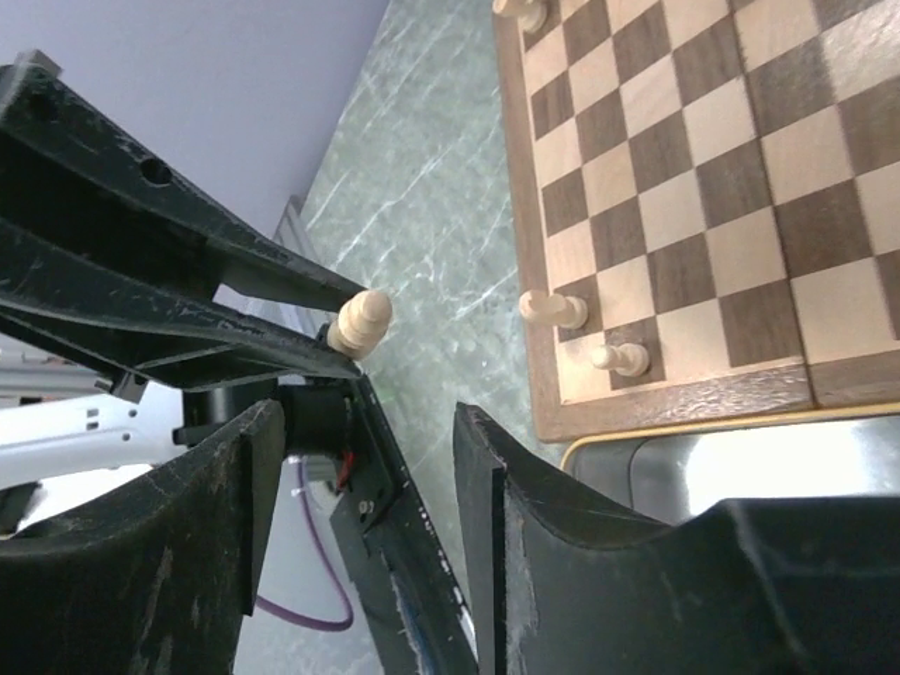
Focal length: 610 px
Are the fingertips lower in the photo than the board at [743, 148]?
Yes

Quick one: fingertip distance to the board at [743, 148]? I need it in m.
Roughly 0.211 meters

